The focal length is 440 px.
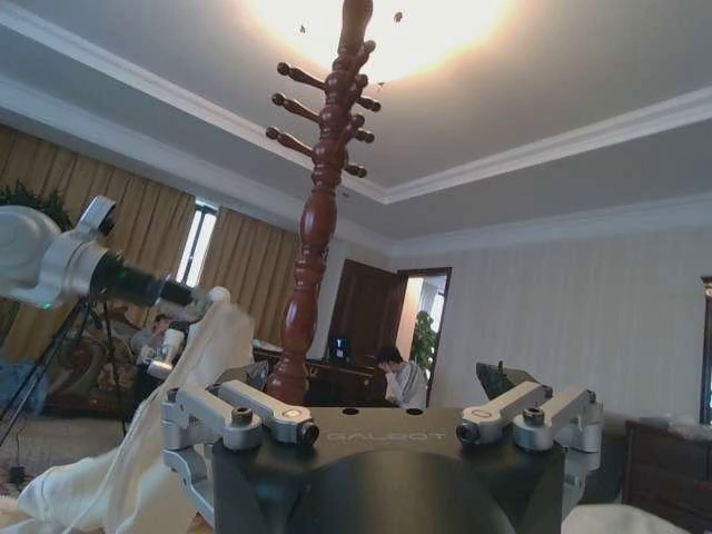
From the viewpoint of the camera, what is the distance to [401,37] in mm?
2008

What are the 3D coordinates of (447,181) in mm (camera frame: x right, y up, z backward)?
(807, 741, -3624)

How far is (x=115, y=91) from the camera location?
10.818ft

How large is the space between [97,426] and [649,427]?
355.3 centimetres

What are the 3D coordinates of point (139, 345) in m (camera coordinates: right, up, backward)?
(-1.854, -0.656, -3.810)

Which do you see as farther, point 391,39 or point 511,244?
point 511,244

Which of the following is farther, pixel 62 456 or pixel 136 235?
pixel 136 235

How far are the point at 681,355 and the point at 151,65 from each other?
4.071 metres

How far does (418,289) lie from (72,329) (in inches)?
133.89

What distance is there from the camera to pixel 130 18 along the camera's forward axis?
2599 mm

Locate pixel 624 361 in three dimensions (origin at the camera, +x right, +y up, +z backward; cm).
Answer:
(192.7, -63.5, -304.0)

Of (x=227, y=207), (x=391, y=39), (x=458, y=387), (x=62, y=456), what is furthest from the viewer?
(x=227, y=207)

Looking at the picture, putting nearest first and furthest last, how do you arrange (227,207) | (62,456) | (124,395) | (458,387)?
(62,456), (124,395), (458,387), (227,207)

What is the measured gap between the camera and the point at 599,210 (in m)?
3.427

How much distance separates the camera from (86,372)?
3.217 m

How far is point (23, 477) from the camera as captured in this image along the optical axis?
2053 mm

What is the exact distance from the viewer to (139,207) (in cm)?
460.2

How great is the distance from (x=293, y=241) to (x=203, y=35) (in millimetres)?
3089

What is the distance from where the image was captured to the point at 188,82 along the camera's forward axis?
3.185 meters

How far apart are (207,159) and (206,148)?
283 mm

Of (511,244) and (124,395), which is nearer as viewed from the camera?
(124,395)

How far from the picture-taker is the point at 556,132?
2810mm

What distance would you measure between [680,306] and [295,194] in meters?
3.448
